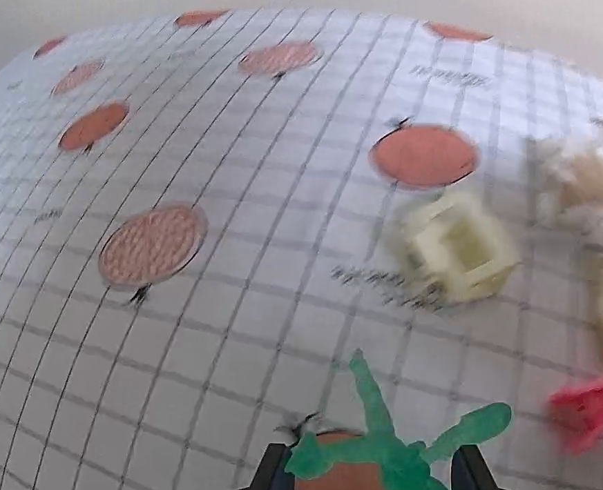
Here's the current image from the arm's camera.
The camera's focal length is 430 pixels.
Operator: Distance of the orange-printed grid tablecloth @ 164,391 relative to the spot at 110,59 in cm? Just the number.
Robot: 43.3
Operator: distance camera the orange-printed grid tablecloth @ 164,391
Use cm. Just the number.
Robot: 20.2
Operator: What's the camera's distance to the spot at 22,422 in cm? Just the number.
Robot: 20.3
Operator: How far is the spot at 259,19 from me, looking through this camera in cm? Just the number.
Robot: 43.9
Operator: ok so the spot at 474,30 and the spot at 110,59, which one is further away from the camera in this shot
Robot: spot at 110,59
